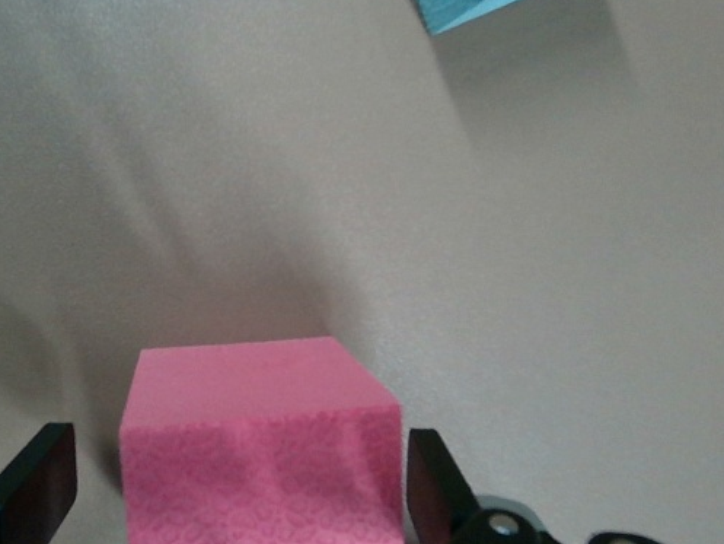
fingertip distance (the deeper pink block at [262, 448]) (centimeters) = 5.1
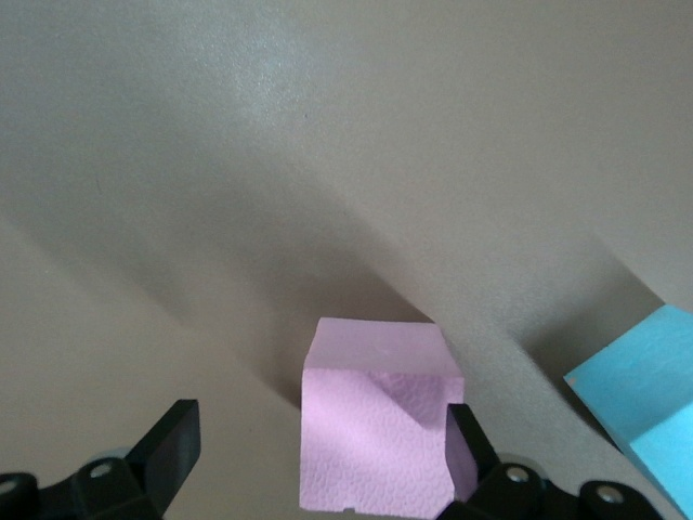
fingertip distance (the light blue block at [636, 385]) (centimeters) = 13.4
